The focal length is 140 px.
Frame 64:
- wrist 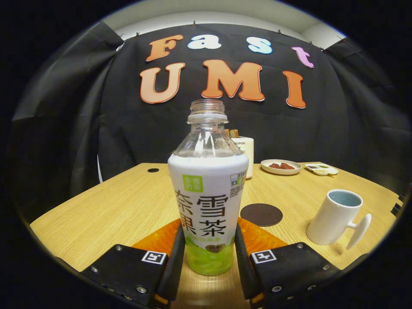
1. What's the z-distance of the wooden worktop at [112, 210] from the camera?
I'd estimate 24.2 centimeters.
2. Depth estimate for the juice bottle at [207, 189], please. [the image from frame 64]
Roughly 8.0 centimeters.
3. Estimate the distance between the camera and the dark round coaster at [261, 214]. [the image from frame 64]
Its depth is about 23.3 centimeters.
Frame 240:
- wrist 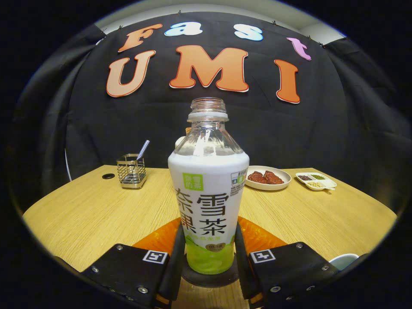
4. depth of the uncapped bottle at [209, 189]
Depth: 7.9 centimeters.
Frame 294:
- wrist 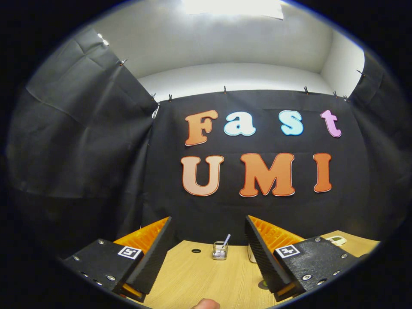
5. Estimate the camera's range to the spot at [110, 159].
66.5 centimeters.
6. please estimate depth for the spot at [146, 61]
Close to 167.8 centimeters.
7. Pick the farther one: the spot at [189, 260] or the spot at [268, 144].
My answer is the spot at [268, 144].
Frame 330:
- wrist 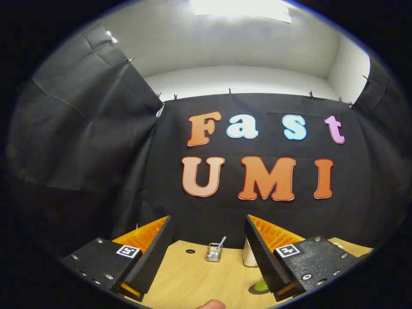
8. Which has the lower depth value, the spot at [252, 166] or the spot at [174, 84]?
The spot at [252, 166] is closer to the camera.
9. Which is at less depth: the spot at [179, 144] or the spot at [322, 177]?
The spot at [322, 177] is closer.
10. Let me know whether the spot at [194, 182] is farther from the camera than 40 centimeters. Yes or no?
Yes.
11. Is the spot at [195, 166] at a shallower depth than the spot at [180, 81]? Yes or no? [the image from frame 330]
Yes.
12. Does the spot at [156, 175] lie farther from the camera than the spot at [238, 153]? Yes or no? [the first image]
Yes.
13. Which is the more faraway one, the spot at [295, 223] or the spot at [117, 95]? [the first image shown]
I think the spot at [117, 95].
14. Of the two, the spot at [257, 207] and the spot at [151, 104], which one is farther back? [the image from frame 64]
The spot at [151, 104].
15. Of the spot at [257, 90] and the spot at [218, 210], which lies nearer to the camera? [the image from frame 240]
The spot at [218, 210] is in front.
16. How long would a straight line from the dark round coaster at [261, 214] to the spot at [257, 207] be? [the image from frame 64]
Somewhere around 3.2 centimeters.
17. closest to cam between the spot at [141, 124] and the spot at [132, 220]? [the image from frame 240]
It's the spot at [132, 220].
